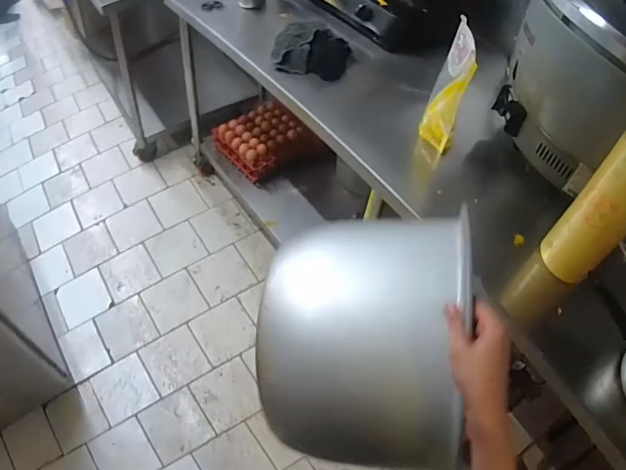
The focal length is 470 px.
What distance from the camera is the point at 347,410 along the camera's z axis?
45.4 centimetres

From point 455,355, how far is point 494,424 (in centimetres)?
7.1

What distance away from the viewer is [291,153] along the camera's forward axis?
5.705ft

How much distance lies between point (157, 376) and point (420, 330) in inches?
49.60

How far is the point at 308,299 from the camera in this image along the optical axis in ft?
1.585

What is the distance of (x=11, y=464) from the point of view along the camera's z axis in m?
1.212

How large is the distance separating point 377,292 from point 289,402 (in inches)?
5.96

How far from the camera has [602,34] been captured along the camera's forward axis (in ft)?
1.997

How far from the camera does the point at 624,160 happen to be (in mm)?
572

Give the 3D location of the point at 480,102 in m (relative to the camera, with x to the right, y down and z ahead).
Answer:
(0.441, -0.366, 1.162)

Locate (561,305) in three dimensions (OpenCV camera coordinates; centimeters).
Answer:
(45.1, 11.5, 75.1)

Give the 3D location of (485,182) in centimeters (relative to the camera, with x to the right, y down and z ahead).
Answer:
(39.0, -12.8, 100.8)

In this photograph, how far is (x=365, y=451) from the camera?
0.457 meters

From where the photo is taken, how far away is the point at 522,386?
1057 millimetres

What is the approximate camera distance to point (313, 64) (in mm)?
1060
